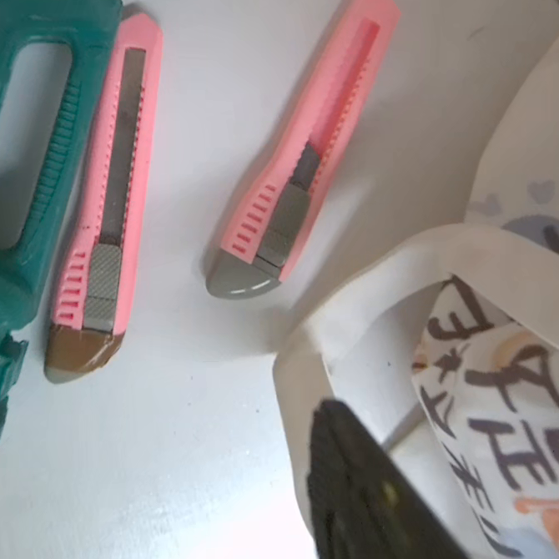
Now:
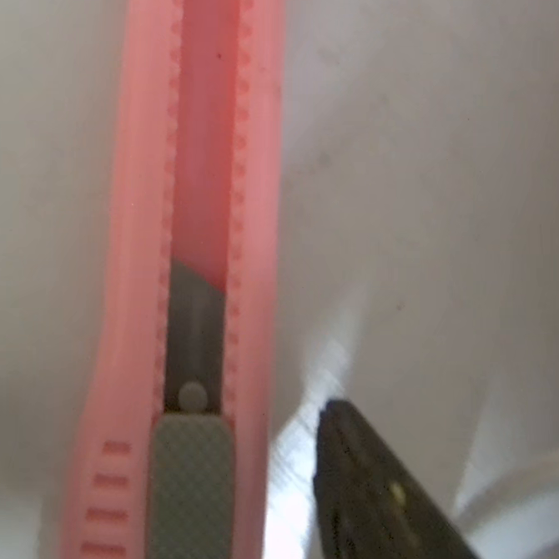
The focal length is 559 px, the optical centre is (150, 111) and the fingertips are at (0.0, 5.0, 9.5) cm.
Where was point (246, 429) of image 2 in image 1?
[316, 197]
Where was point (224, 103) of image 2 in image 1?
[344, 97]
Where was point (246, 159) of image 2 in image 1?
[345, 118]
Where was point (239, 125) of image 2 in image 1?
[347, 106]
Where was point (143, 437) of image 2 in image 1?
[280, 188]
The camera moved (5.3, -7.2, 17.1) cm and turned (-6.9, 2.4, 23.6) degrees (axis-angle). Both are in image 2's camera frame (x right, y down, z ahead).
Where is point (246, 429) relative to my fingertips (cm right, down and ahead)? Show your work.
Same point in image 1: (316, 197)
Lens distortion: small
Without the rotation = (316, 197) rotated by (6.9, -2.4, -23.6) degrees = (297, 63)
Disparity in y = 63 - 429 = -366 px
Pixels from centre = 63 - 111 = -48 px
Depth = (focal length * move down - pixels from centre * move ahead) / disparity = (559 * (-7.2) - (-48) * 17.1) / (-366) = (-4024.8 - (-820.8)) / (-366) = -3204 / (-366) = 8.8 cm
Right of the camera ~ 1.5 cm
Down from the camera ~ 4.7 cm
From the fingertips = (right, down, depth) - fingertips = (1.5, 4.7, 8.8) - (0.0, 5.0, 9.5) = (1.5, -0.3, -0.7) cm
Would closing now pinch that exact spot? yes
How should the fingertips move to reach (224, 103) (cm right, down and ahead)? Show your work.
Same point in image 1: (344, 97)
Lens distortion: small
Without the rotation = (344, 97) rotated by (6.9, -2.4, -23.6) degrees = (286, -41)
Disparity in y = -41 - 103 = -144 px
Pixels from centre = -41 - 111 = -152 px
Depth = (focal length * move down - pixels from centre * move ahead) / disparity = (559 * (-7.2) - (-152) * 17.1) / (-144) = (-4024.8 - (-2599.2)) / (-144) = -1425.6 / (-144) = 9.9 cm
Right of the camera = (x - centre x) * depth / focal length = (224 - 150) * 9.9 / 559 = 1.3 cm
Down from the camera = (y - centre y) * depth / focal length = (103 - 111) * 9.9 / 559 = -0.1 cm
From the fingertips = (right, down, depth) - fingertips = (1.3, -0.1, 9.9) - (0.0, 5.0, 9.5) = (1.3, -5.1, 0.4) cm
Would closing now pinch that exact spot? no
